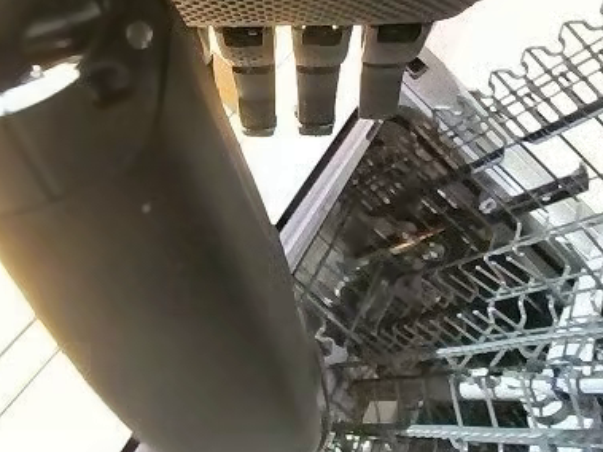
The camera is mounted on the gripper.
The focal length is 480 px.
Q: Determine the additional camera distance of point <226, 373> over point <155, 91>.
A: 2.2 cm.
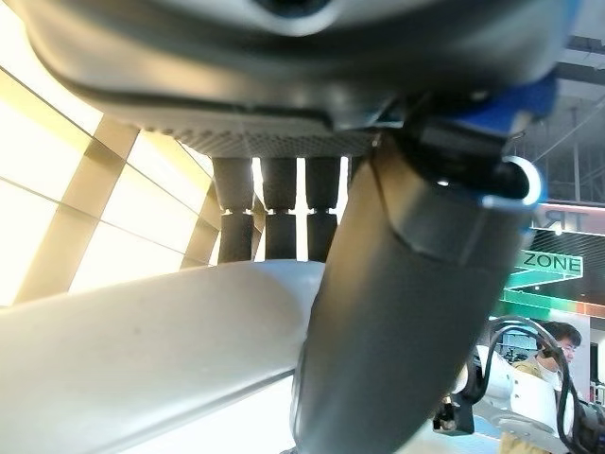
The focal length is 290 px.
Q: Determine the additional camera distance of point <233, 147> over point <395, 253>.
A: 2.8 cm.
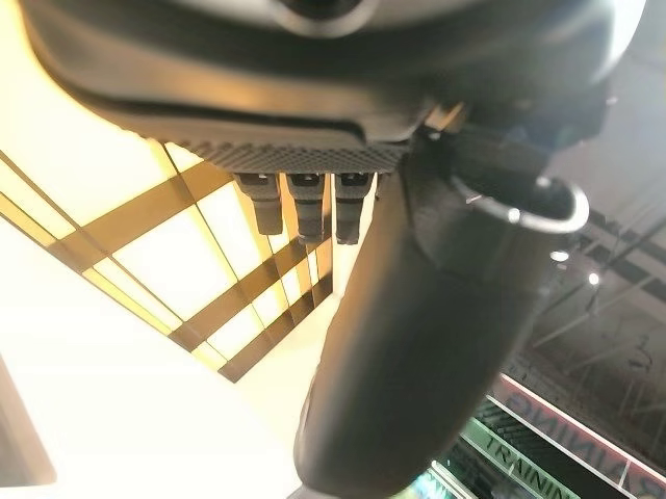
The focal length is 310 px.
Q: Determine the additional camera distance of point <26, 185> over point <350, 167>.
A: 50.5 cm.
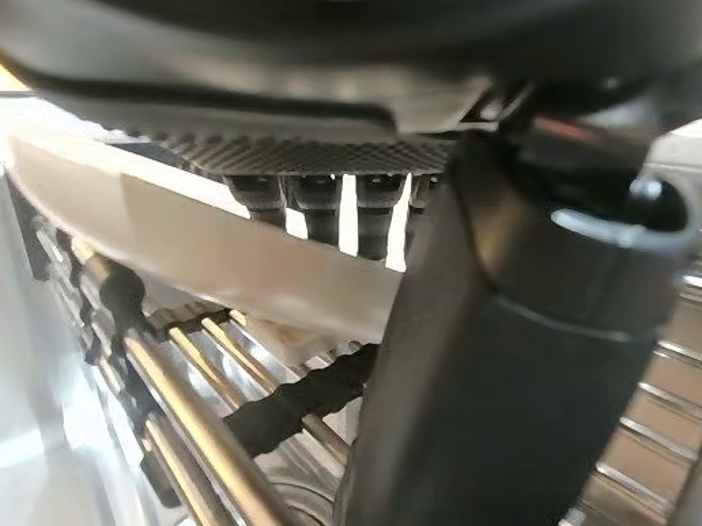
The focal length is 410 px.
Q: Determine the additional camera distance of point <189, 432> over point <180, 14>.
A: 4.8 cm.
